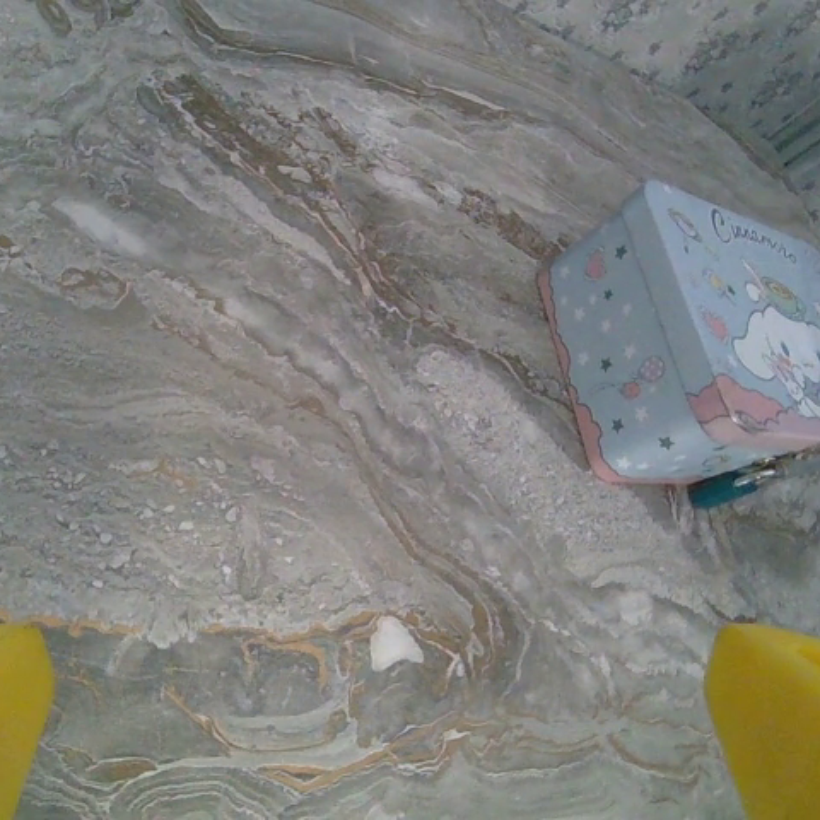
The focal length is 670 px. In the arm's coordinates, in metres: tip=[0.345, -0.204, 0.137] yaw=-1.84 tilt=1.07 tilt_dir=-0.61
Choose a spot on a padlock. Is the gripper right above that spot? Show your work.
Padlock: at (730, 486)
Where the gripper would land: (147, 727)
Error right in the image ≈ 0.269 m
Error up in the image ≈ 0.122 m
Image right, in the arm's axes = (cos(yaw), sin(yaw)) = (cos(-1.84), sin(-1.84)) = (-0.266, -0.964)
Image up, in the arm's axes = (-sin(yaw), cos(yaw)) = (0.964, -0.266)
Move = error right · image right + error up · image up = 0.269 · (-0.266, -0.964) + 0.122 · (0.964, -0.266) = (0.046, -0.292) m
Goal = tip + move = (0.345, -0.204) + (0.046, -0.292) = (0.391, -0.496) m
Length of the move = √(0.046² + (-0.292)²) = 0.296 m
Lined up (within 0.02 m)? 0.296 ≥ 0.02, so no
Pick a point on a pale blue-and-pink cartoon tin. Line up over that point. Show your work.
Pale blue-and-pink cartoon tin: at (709, 333)
Where the gripper would land: (147, 727)
Error right in the image ≈ 0.190 m
Error up in the image ≈ 0.155 m
Image right, in the arm's axes = (cos(yaw), sin(yaw)) = (cos(-1.84), sin(-1.84)) = (-0.266, -0.964)
Image up, in the arm's axes = (-sin(yaw), cos(yaw)) = (0.964, -0.266)
Move = error right · image right + error up · image up = 0.190 · (-0.266, -0.964) + 0.155 · (0.964, -0.266) = (0.099, -0.224) m
Goal = tip + move = (0.345, -0.204) + (0.099, -0.224) = (0.444, -0.428) m
Length of the move = √(0.099² + (-0.224)²) = 0.245 m
Lined up before the move (within 0.02 m)? 0.245 ≥ 0.02, so no
